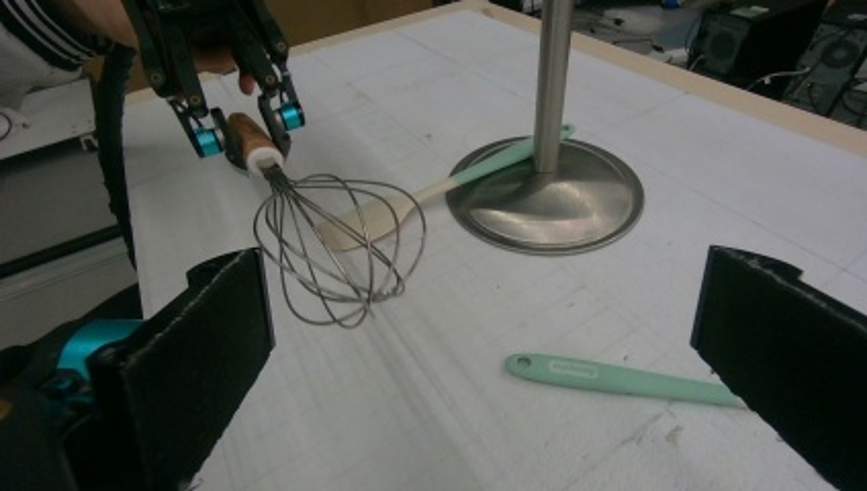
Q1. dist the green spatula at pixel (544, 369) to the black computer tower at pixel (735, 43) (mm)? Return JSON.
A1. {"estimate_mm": 1584}

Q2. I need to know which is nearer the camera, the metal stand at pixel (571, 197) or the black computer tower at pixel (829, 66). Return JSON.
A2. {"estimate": "metal stand"}

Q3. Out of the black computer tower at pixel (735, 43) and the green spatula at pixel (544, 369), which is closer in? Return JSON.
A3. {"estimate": "green spatula"}

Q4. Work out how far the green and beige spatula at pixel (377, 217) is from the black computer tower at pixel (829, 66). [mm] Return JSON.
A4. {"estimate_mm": 1650}

